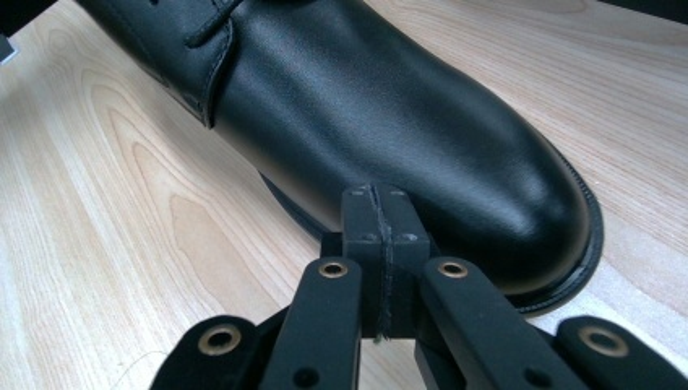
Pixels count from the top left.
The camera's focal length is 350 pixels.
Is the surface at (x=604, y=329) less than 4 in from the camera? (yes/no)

yes

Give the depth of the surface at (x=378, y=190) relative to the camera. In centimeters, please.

about 10.0 cm

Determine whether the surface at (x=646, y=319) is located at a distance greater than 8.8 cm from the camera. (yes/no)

yes

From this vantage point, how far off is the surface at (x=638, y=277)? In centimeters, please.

about 12.2 cm

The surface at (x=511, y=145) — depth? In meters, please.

about 0.101 m

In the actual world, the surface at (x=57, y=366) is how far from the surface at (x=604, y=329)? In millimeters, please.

about 224 mm

